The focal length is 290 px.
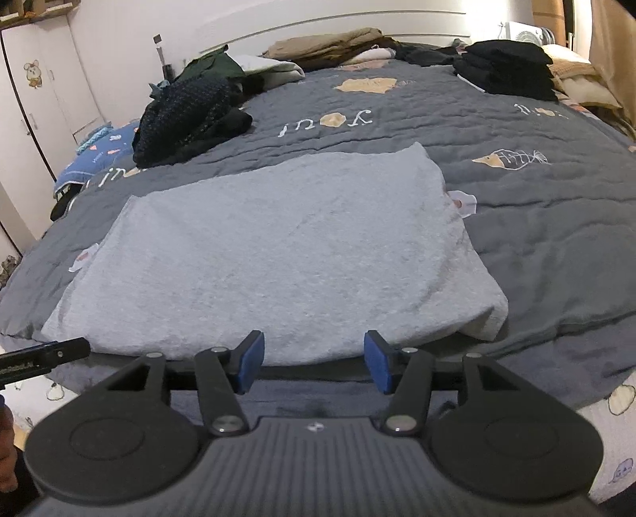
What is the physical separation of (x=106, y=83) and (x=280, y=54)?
1692 millimetres

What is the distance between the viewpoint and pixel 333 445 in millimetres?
50

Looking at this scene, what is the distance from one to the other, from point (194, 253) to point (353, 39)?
1502mm

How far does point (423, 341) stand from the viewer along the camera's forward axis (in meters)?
0.19

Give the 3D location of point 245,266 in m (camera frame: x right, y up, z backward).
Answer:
(-0.066, 0.000, -0.277)

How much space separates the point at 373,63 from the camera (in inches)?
46.56

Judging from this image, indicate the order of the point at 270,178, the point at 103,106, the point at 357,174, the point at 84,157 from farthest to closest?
1. the point at 103,106
2. the point at 84,157
3. the point at 270,178
4. the point at 357,174

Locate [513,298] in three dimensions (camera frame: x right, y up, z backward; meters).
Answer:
(0.166, -0.026, -0.206)

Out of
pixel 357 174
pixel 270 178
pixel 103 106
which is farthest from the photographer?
pixel 103 106

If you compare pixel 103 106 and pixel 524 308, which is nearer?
pixel 524 308

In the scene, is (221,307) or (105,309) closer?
(221,307)

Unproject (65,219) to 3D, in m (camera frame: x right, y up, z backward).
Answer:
(-0.684, 0.129, -0.590)

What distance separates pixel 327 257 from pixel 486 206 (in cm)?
19.6

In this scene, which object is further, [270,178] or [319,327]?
[270,178]

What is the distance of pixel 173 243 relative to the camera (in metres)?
0.34

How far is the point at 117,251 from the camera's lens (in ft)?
1.17

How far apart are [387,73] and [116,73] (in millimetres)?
2165

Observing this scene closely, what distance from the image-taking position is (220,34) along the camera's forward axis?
1.41m

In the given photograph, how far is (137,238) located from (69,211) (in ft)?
1.72

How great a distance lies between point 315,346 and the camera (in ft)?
0.66

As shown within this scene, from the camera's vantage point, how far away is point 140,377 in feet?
0.24

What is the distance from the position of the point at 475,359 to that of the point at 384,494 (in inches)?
2.38

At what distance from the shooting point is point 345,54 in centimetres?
123.2
